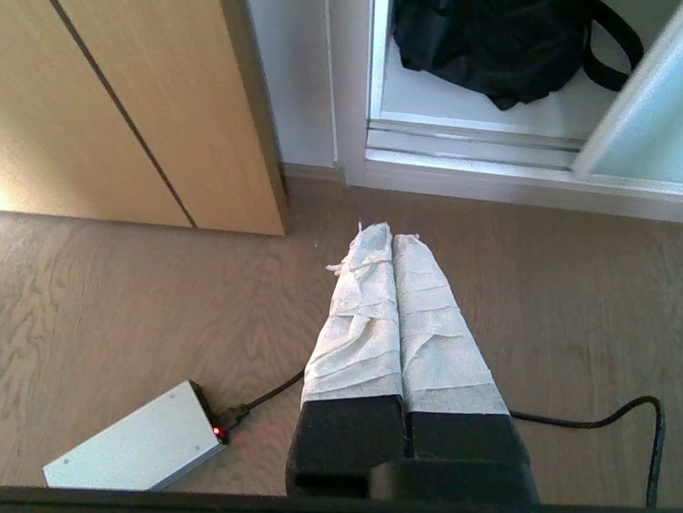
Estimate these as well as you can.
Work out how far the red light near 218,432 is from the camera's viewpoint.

about 25.2 inches

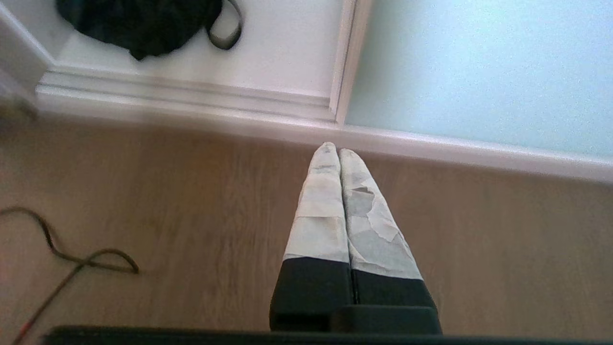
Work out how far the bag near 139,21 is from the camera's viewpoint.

about 30.2 inches

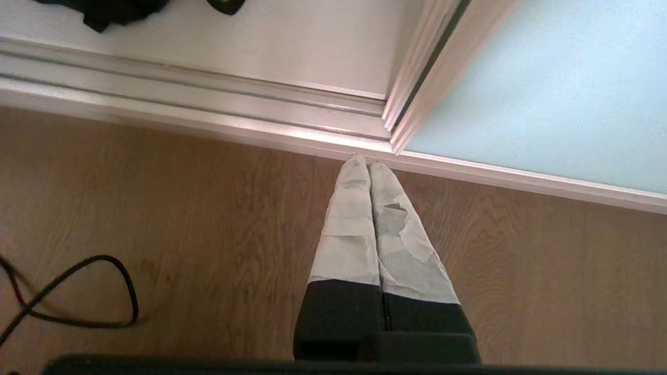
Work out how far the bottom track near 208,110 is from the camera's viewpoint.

about 23.2 inches

